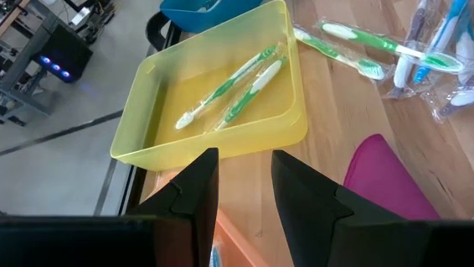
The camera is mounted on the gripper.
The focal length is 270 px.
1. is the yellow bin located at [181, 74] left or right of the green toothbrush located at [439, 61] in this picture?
Left.
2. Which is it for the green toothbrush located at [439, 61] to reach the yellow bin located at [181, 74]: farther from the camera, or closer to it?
Farther.
